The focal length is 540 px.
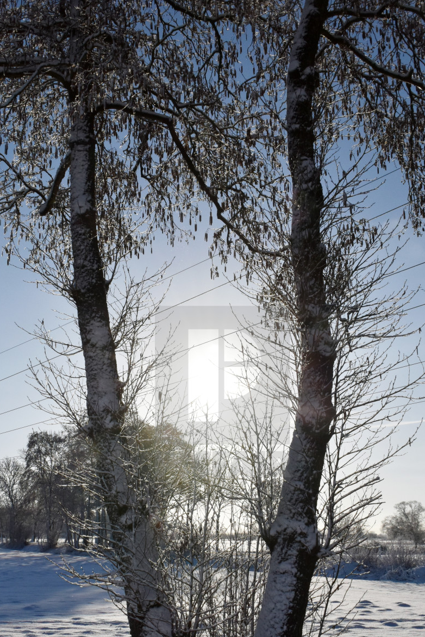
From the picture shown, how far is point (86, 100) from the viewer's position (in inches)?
168

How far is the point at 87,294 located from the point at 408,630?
21.2 ft

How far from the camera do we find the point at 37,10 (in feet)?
14.8

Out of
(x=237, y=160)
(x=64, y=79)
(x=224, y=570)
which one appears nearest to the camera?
(x=224, y=570)

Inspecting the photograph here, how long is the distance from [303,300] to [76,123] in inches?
89.1

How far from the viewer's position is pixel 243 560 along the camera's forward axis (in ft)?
12.0

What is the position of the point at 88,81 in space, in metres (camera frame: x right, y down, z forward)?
(-0.91, -1.73, 4.15)

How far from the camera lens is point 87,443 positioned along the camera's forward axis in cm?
405

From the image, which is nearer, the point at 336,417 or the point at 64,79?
the point at 336,417

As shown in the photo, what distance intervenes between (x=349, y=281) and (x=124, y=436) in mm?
1842

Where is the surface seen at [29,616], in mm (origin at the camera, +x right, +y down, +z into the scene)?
(-2981, 4844, 8411)

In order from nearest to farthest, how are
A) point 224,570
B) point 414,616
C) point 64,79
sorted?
point 224,570
point 64,79
point 414,616

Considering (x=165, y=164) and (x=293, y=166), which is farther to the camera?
(x=165, y=164)

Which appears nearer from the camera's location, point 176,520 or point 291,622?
point 291,622

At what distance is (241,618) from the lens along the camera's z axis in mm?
3520

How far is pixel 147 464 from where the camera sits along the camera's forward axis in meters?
3.73

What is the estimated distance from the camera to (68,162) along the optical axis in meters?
4.84

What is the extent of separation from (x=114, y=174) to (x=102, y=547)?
363 cm

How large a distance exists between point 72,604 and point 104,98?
31.4ft

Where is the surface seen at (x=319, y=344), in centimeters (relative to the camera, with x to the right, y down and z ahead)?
(70, 18, 353)

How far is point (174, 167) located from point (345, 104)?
175 cm

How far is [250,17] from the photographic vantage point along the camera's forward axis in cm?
458

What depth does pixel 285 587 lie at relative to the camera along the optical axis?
314 cm
